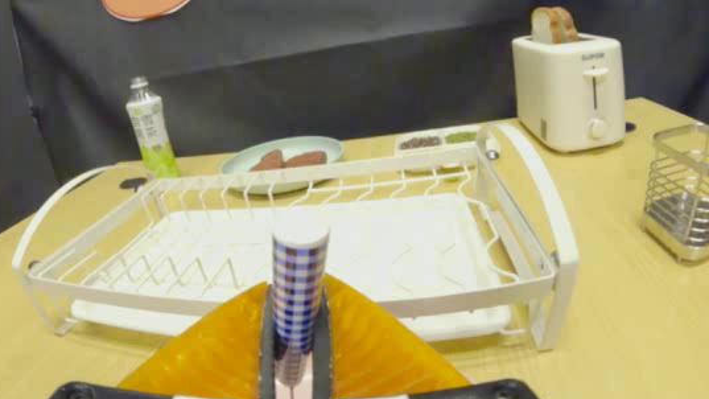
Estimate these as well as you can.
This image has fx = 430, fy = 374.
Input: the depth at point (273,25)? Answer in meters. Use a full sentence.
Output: The depth of point (273,25) is 0.799 m.
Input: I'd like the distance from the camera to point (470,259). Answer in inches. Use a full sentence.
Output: The camera sees point (470,259) at a depth of 14.6 in.
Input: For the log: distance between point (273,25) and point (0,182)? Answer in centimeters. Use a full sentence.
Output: Point (273,25) and point (0,182) are 77.9 cm apart.
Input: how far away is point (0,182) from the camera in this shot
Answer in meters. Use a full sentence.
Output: The distance from the camera to point (0,182) is 0.748 m.
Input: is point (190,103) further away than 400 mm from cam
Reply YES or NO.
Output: YES
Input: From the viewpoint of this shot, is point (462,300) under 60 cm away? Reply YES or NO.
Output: YES
